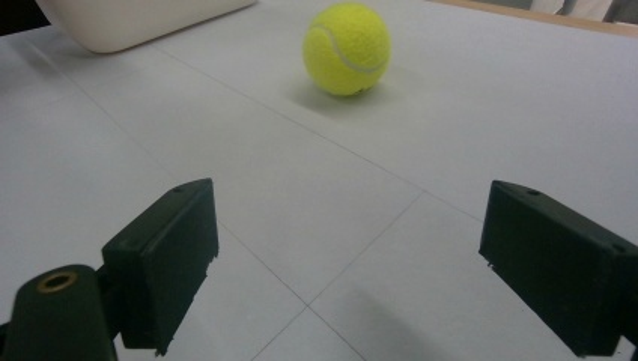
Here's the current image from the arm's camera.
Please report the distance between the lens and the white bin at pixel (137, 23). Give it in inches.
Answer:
13.6 in
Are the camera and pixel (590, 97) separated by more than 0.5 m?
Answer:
No
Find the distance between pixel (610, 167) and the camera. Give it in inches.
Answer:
7.6 in
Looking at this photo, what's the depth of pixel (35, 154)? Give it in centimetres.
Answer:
23.4 cm
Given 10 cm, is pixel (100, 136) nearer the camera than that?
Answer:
No
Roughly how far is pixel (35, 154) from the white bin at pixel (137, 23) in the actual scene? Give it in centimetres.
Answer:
18.6 cm
